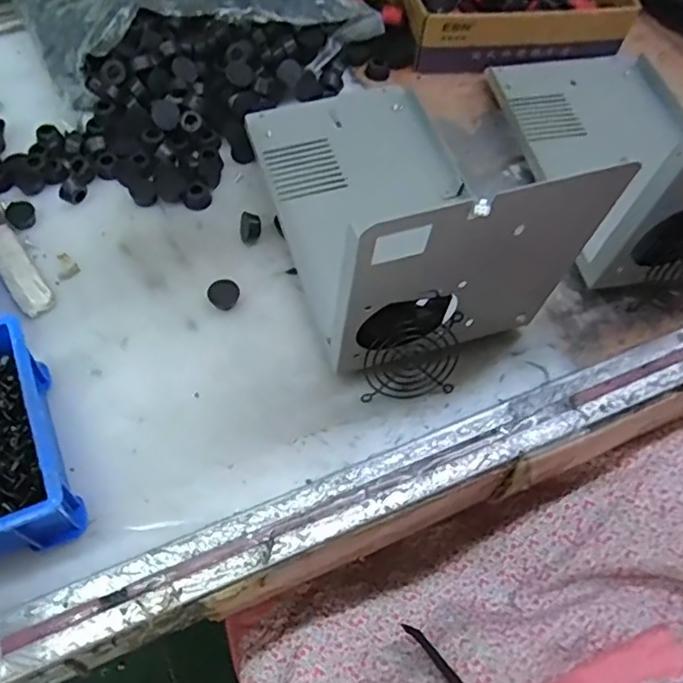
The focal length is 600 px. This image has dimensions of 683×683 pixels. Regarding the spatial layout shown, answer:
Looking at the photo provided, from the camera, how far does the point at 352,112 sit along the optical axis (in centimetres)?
56.3

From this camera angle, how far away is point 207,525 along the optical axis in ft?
1.253

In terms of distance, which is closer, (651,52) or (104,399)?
(104,399)

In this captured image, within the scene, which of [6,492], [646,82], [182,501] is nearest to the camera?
[6,492]

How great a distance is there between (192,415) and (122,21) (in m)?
0.338

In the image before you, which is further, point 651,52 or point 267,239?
point 651,52

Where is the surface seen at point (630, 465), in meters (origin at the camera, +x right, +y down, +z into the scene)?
(0.238, 0.105, 0.519)

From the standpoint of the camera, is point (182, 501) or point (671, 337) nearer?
point (182, 501)

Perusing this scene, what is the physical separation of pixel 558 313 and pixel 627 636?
9.71 inches

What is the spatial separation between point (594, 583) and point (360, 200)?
1.179 ft

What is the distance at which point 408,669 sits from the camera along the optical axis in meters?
0.457

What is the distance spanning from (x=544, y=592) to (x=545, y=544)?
39mm

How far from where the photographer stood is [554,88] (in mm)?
620

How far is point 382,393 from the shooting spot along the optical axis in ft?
1.439

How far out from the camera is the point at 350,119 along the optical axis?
557 millimetres

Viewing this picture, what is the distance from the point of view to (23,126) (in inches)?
21.73

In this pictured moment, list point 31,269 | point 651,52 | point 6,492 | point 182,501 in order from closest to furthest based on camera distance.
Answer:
point 6,492, point 182,501, point 31,269, point 651,52

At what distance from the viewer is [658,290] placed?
51.4cm

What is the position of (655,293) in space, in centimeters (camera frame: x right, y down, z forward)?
(24.9, -3.6, 51.4)

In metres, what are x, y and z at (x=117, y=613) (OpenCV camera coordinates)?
(-0.138, 0.167, 0.347)

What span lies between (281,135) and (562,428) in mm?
338

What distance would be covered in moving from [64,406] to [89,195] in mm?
200

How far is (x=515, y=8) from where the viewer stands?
0.617m
